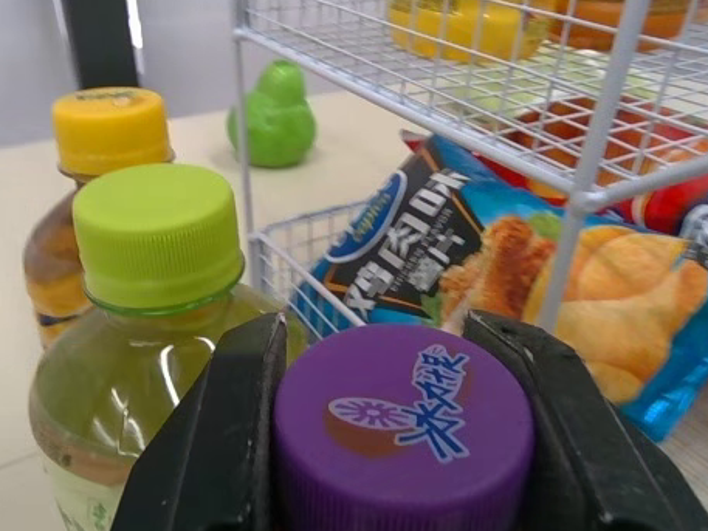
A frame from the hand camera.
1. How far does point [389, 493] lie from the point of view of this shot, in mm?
60 millimeters.
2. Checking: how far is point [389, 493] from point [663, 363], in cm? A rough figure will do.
17 centimeters.
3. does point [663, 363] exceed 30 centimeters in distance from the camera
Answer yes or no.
No.
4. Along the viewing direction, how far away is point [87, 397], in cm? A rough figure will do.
12 centimeters.
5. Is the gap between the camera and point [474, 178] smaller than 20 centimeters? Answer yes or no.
No.
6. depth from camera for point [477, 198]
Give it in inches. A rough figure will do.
9 inches.
